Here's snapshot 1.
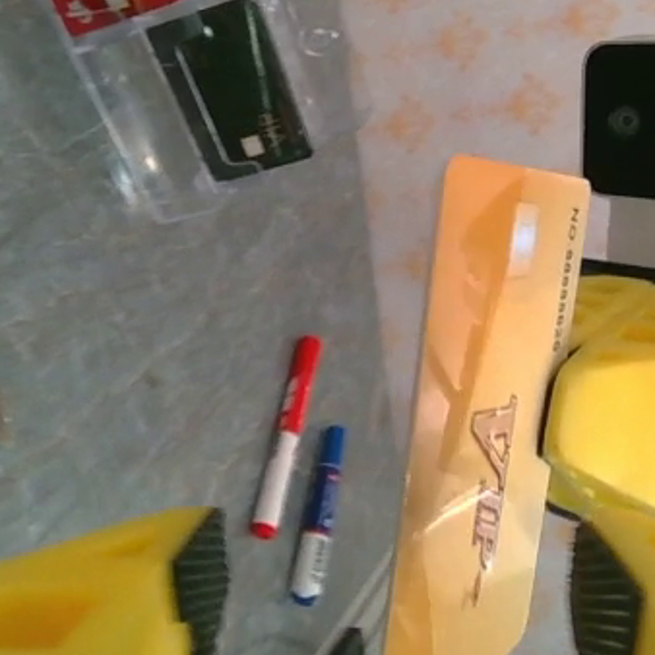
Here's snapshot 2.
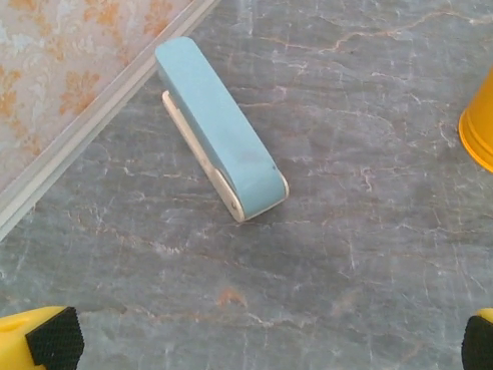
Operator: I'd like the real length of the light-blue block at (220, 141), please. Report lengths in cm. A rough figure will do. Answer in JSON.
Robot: {"result_cm": 15}
